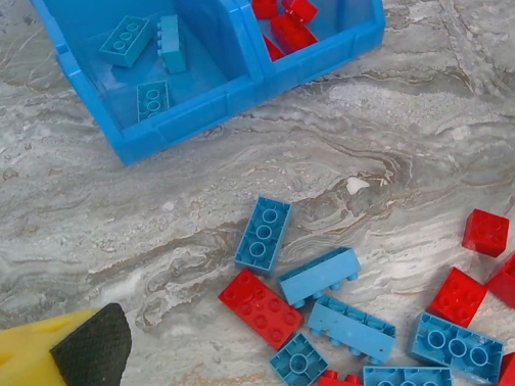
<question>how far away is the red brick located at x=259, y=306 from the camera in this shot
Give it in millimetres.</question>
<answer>About 311 millimetres.</answer>
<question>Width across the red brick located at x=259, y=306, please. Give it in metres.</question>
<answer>Best guess: 0.032 metres.</answer>
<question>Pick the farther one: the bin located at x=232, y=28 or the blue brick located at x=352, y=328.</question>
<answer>The bin is the more distant one.</answer>
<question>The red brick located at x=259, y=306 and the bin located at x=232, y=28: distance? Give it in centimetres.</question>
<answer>Approximately 24.3 centimetres.</answer>
